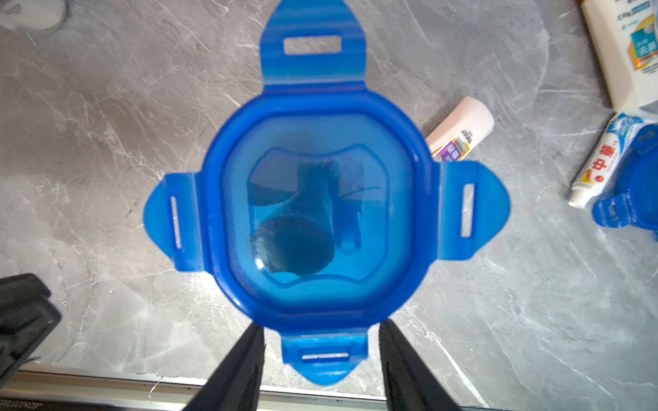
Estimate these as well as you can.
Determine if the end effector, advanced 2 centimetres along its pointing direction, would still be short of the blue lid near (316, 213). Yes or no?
no
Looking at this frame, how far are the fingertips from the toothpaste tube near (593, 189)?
~29.0 centimetres
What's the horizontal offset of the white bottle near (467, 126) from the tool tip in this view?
right: 12.2 centimetres
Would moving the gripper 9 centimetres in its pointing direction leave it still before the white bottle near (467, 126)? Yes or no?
yes
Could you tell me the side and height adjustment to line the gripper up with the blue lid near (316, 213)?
left: 0.3 centimetres and up: 4.9 centimetres
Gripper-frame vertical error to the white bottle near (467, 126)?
up: 5.3 centimetres
